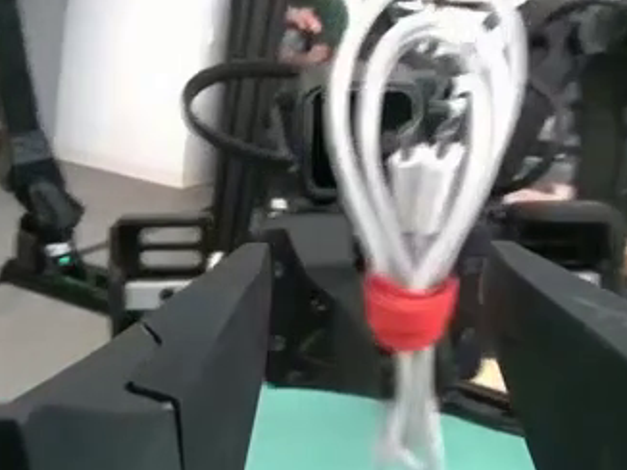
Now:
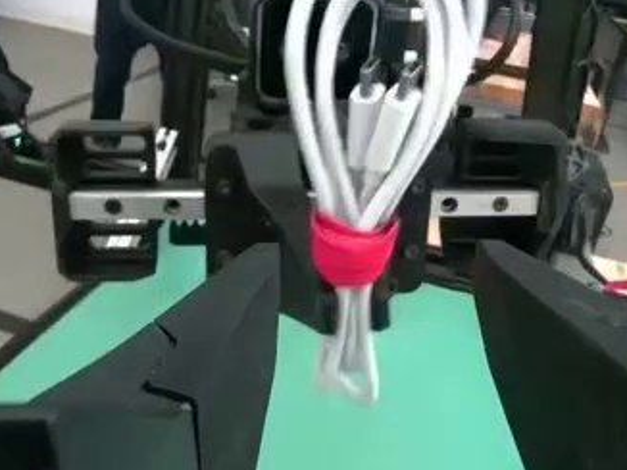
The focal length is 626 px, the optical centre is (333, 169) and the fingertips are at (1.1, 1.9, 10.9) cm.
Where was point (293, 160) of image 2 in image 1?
[344, 240]
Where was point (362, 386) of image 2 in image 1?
[425, 461]
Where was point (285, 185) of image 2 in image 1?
[337, 264]
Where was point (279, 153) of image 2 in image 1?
[330, 233]
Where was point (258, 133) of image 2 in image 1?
[309, 215]
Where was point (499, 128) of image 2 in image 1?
[549, 209]
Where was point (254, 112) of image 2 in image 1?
[305, 202]
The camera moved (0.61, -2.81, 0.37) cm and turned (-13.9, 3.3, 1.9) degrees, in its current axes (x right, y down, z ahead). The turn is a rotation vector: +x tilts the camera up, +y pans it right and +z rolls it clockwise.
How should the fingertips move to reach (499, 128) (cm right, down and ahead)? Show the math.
Match in image 1: (549, 209)
Lens distortion: small
With the camera's turn undone = (549, 209) rotated by (13.9, -3.3, -1.9) degrees = (511, 50)
Disparity in y = 50 - 128 = -78 px
Pixels from centre = 50 - 169 = -119 px
Depth = (focal length * move down - pixels from centre * move ahead) / disparity = (626 * (-2.81) - (-119) * 0.37) / (-78) = (-1759.06 - (-44.03)) / (-78) = -1715.03 / (-78) = 22.0 cm
Right of the camera = (x - centre x) * depth / focal length = (499 - 333) * 22.0 / 626 = 5.8 cm
Down from the camera = (y - centre y) * depth / focal length = (128 - 169) * 22.0 / 626 = -1.4 cm
From the fingertips = (right, down, depth) - fingertips = (5.8, -1.4, 22.0) - (1.1, 1.9, 10.9) = (4.7, -3.3, 11.1) cm
Between the fingers? no
